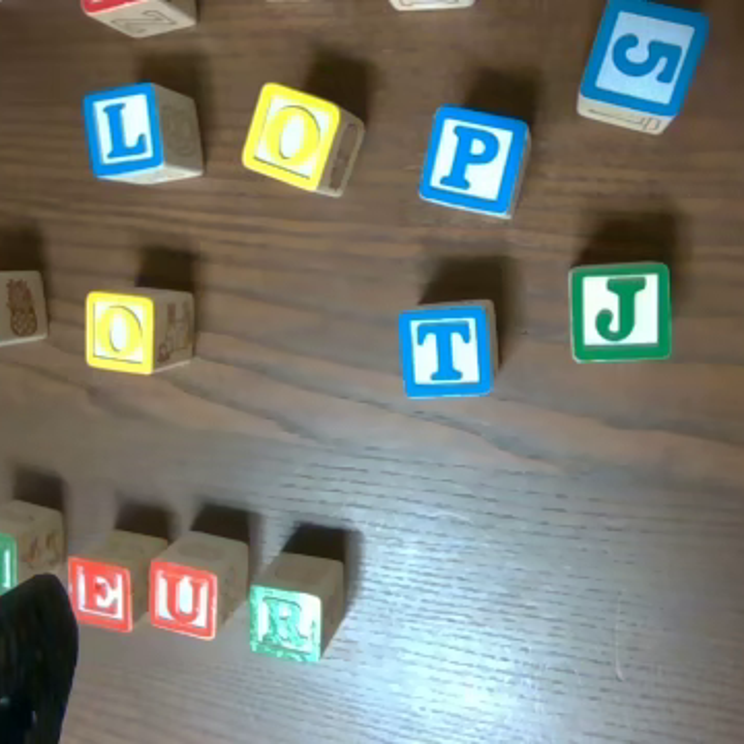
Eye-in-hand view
(1) Compared with the small wooden cube at (296, 606), is the yellow cube at (139, 319) on the right or the left in the picture?
Solution: left
(2) Which way across the photo must the yellow block at (296, 120) be dragged so that it reaches the red-lettered cube at (106, 569)? Answer right or left.
Solution: left
(3) Is the width of the yellow cube at (139, 319) over 3 inches? (yes/no)
Solution: no
(4) Considering only width, is the red-lettered cube at (106, 569) too wide to pass between fingers opened to 2 inches? (yes/no)
Solution: no
